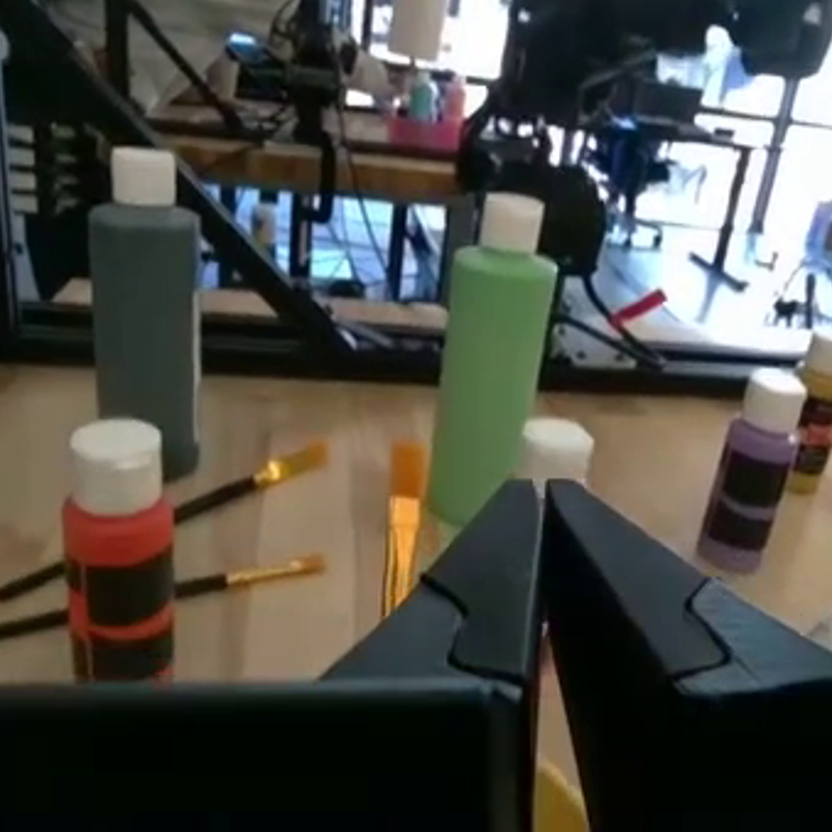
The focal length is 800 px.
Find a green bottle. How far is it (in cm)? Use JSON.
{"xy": [496, 379], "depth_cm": 38.2}
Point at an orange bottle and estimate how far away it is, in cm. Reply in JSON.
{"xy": [121, 550], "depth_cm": 25.3}
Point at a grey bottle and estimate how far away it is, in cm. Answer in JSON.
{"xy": [143, 305], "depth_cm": 36.7}
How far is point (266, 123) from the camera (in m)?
1.517
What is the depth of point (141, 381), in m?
0.383
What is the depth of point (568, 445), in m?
0.292
